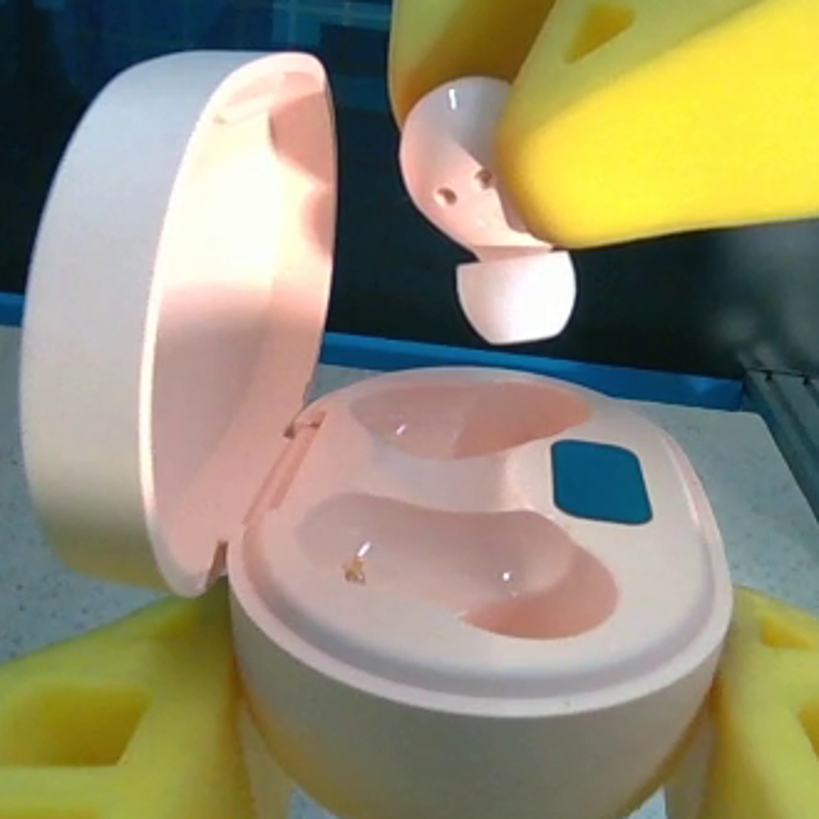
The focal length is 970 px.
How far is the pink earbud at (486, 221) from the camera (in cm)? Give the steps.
Actual size ≈ 2.8 cm
Endpoints: (439, 89), (530, 341)
Apparent size = sqrt((530 - 439)^2 + (341 - 89)^2) = 268 px
Distance from the camera = focal length * actual size / apparent size = 970 * 2.8 / 268 = 10.1 cm
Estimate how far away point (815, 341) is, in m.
0.742
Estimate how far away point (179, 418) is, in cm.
7.7
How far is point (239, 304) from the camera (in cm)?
8.8
